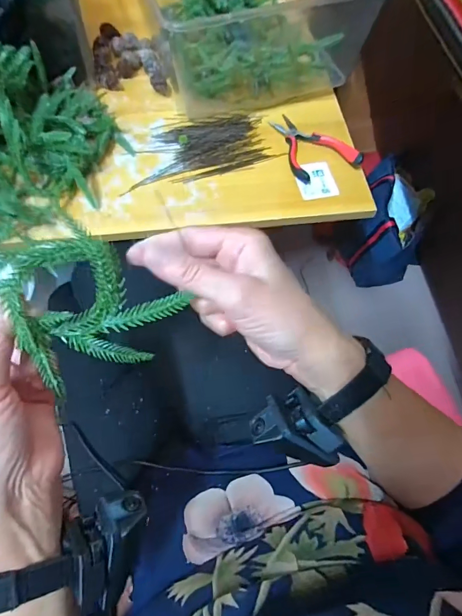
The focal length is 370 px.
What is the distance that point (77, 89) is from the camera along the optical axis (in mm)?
515

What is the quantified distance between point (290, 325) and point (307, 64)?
20.51 inches

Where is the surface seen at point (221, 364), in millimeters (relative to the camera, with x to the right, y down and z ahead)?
(-11, 61, 398)

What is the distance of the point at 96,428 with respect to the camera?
17.20 inches

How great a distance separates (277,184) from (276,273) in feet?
1.02

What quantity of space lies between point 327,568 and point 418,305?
2.857 feet

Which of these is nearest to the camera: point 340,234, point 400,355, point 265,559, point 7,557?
point 7,557

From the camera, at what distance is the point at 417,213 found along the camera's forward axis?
0.91 m

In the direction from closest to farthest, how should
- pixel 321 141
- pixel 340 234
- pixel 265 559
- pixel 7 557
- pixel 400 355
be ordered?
pixel 7 557, pixel 265 559, pixel 400 355, pixel 321 141, pixel 340 234

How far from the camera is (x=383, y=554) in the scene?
24.8 centimetres

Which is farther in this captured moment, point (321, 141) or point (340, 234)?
point (340, 234)

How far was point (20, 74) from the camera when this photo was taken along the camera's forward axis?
0.44m

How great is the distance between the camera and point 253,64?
508 mm

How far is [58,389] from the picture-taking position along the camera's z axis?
0.24 m

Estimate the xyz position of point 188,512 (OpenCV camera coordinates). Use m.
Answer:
(-0.035, 0.167, 0.300)

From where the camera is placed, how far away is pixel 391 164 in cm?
88.0

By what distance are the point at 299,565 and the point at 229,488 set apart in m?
0.08

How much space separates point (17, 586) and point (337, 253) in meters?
0.97

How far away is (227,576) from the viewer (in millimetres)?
249

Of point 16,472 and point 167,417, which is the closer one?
point 16,472

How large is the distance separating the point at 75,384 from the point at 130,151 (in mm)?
320

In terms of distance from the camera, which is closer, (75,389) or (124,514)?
(124,514)

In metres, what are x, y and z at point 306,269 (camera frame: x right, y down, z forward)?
(0.211, -0.107, 1.028)
